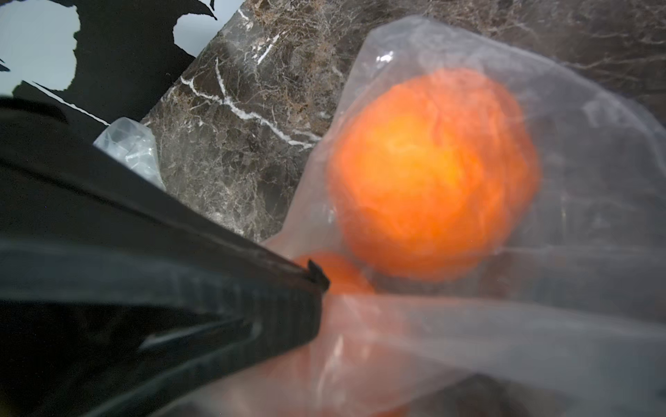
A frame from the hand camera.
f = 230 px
- farther from camera: the spot at (189, 194) or the spot at (205, 62)? Answer in a sentence.
- I'd go with the spot at (205, 62).
- I want to know how far the spot at (211, 105) is from the camera. (in inches) Answer in a sentence.
- The depth is 10.6 in.
- How far away from the viewer does the spot at (95, 67) sit, in inches? Tell me briefly.
- Approximately 12.8 in.
- Check whether the distance from the camera to the spot at (182, 118) exceeds 5 in.
- Yep
- Give me the depth of the spot at (582, 36). (in inches) Tell me briefly.
- 5.0 in, roughly.
